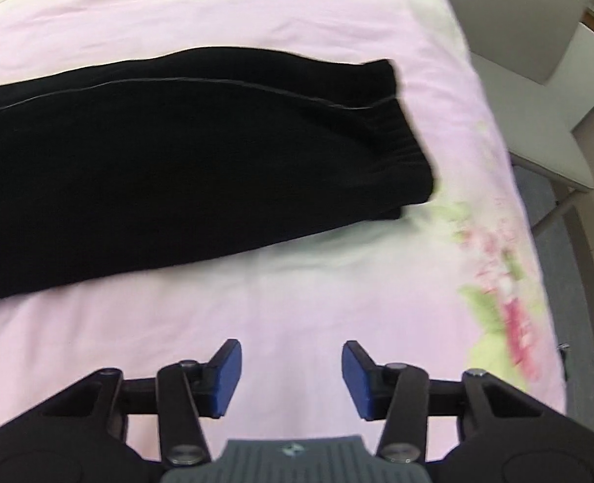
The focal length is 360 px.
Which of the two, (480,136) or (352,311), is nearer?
(352,311)

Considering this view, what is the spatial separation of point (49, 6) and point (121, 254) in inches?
17.02

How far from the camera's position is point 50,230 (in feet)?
0.73

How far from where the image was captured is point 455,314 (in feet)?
0.81

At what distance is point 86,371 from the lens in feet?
0.66

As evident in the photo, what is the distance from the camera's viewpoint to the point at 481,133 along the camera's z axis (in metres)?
0.38

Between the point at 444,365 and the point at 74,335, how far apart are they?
0.25m

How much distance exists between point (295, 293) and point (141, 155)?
0.15 meters

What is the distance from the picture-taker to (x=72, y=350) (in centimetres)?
20.3

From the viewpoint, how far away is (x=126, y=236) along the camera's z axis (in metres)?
0.24

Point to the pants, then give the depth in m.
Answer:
(152, 162), 0.251 m

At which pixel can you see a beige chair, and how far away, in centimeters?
[534,30], 70.2 centimeters

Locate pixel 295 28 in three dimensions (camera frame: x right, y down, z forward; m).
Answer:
(-0.002, -0.232, 0.350)

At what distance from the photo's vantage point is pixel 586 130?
1072mm

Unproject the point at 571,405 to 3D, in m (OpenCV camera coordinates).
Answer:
(1.002, 0.581, 0.948)

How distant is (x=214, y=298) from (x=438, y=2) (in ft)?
2.07

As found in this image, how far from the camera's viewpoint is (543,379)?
0.847 feet

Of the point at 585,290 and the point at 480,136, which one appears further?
the point at 585,290

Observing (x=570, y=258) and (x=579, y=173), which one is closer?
(x=579, y=173)
